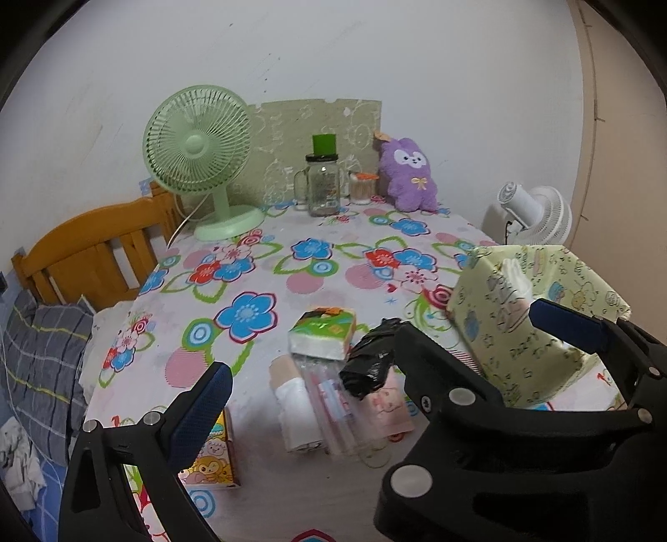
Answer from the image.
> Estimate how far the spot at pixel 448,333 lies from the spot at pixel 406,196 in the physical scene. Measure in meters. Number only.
0.404
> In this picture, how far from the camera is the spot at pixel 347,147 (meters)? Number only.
0.604
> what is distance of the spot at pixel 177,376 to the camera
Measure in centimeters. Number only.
22.9
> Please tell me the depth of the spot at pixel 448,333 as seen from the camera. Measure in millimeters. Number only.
275
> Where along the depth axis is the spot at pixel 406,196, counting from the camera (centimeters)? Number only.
56.9
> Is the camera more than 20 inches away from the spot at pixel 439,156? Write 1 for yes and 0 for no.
1
